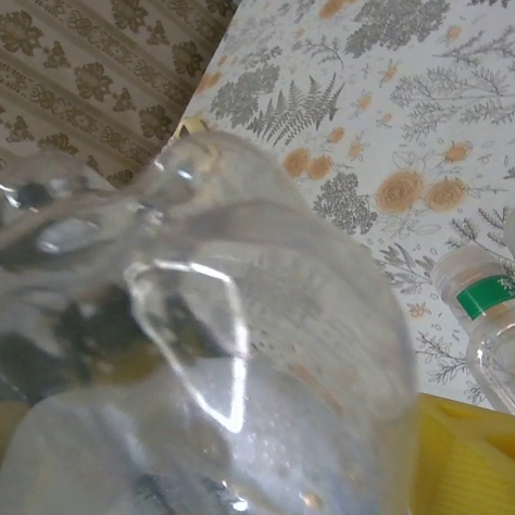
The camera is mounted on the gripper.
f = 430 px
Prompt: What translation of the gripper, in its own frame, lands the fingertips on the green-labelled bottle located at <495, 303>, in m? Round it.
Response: Right: 0.16 m, down: 0.06 m and forward: 0.14 m.

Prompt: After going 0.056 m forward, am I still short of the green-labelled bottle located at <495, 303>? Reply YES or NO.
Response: YES.

